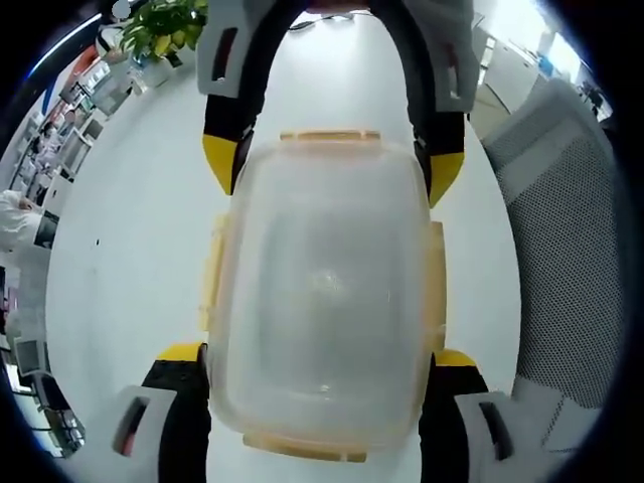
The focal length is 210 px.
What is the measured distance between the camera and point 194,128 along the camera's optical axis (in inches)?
9.80

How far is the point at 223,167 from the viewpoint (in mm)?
102

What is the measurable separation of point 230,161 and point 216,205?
0.114 metres

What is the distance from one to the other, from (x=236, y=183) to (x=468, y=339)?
8.34 inches

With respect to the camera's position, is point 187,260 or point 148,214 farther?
point 148,214

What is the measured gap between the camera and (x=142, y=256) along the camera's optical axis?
0.636ft

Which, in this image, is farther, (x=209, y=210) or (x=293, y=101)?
(x=293, y=101)

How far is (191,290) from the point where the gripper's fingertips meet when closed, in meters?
0.128

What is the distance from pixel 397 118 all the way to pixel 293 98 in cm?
14.2

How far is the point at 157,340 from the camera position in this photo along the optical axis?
0.163 meters

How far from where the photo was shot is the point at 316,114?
0.220 meters

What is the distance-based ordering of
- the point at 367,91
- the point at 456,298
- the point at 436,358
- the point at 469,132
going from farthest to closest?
1. the point at 367,91
2. the point at 469,132
3. the point at 456,298
4. the point at 436,358

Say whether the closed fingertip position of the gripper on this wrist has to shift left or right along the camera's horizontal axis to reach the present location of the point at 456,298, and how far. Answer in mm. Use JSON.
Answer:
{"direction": "right", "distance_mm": 117}

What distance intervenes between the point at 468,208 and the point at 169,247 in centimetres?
31.1

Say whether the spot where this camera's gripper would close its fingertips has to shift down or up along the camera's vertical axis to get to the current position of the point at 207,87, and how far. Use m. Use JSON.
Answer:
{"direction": "up", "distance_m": 0.122}

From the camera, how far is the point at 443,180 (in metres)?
0.097

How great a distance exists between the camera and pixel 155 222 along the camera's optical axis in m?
0.204

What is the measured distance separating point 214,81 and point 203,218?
6.14 inches

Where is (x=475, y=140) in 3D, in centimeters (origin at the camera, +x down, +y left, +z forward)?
(-14.0, -20.2, 19.2)

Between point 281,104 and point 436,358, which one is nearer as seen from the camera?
point 436,358

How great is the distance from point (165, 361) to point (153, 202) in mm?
239

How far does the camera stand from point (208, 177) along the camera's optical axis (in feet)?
0.690

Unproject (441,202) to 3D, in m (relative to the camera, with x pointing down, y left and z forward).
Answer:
(-0.043, -0.114, 0.172)

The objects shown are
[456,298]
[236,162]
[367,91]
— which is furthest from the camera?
[367,91]

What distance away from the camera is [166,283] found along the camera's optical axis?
0.179m

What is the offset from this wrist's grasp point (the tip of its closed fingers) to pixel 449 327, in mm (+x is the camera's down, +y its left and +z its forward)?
(13, -108, 17)

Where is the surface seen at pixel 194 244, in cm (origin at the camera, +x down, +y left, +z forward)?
(-0.5, 12.4, 18.7)
